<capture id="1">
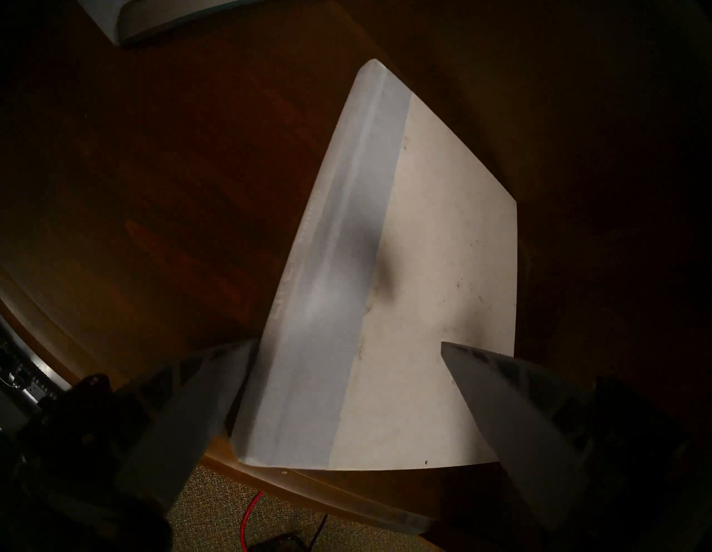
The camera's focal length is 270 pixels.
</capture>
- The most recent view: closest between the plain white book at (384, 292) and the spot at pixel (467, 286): The plain white book at (384, 292)
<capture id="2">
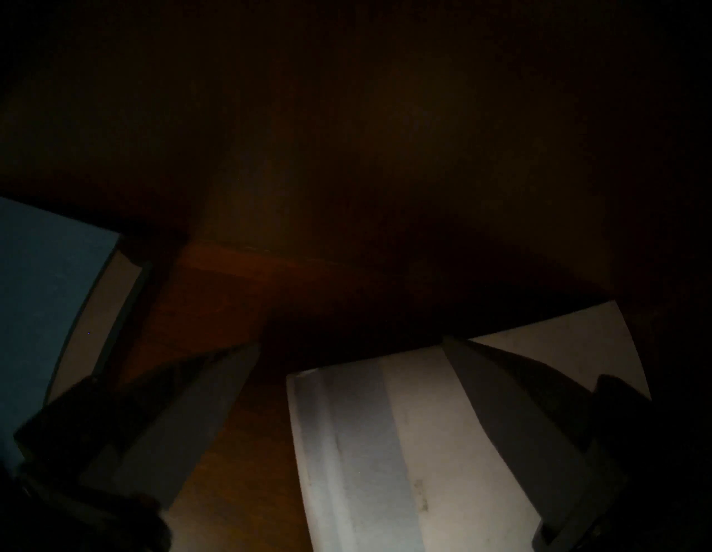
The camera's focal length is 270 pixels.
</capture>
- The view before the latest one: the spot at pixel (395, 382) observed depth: 13 centimetres
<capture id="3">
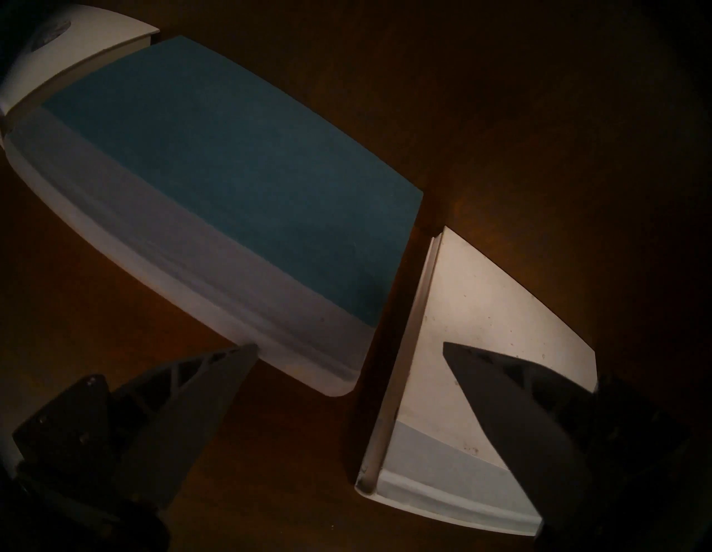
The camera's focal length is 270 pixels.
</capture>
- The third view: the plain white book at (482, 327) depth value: 19 centimetres
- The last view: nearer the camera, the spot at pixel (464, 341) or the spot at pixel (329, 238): The spot at pixel (329, 238)
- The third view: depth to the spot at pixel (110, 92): 12 centimetres
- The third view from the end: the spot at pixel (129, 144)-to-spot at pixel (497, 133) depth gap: 12 centimetres
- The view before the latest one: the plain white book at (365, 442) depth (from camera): 9 centimetres
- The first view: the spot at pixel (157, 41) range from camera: 11 centimetres
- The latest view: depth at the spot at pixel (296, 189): 15 centimetres
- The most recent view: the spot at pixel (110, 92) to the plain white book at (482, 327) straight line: 29 centimetres
